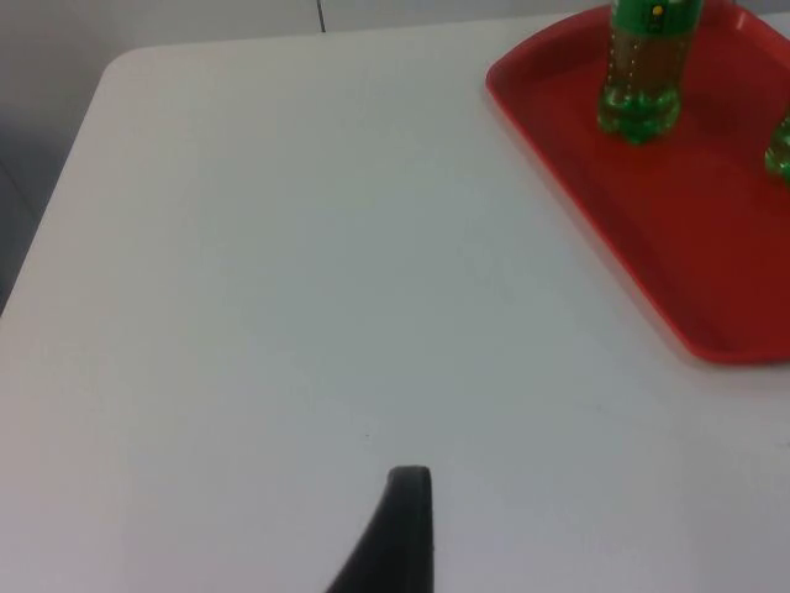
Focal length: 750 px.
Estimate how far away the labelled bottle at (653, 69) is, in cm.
53.7
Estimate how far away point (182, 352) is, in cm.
50.2
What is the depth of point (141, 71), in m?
0.726
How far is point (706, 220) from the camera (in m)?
0.539
